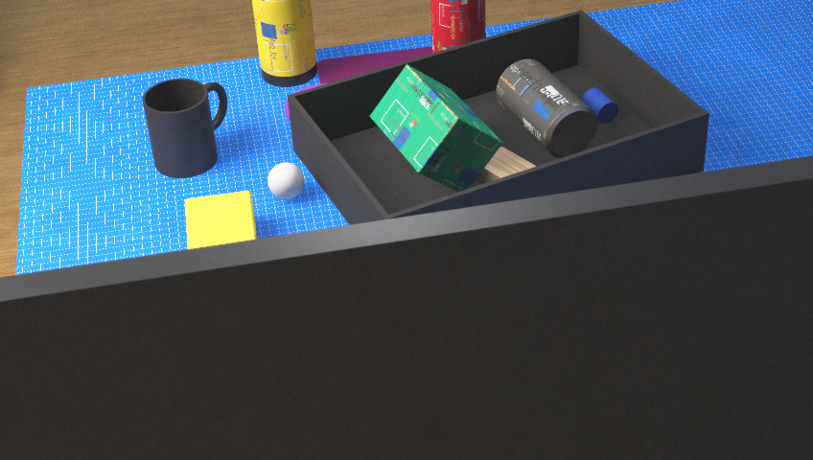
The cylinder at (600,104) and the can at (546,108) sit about 0.3 feet from each other.
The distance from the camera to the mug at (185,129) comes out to 5.0 feet.
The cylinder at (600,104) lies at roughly 5.2 feet from the camera.
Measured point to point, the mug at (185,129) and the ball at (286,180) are 0.4 feet apart.
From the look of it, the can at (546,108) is 5.0 feet from the camera.
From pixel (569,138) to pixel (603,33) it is 0.5 feet.
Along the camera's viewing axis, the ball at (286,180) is 4.9 feet out.
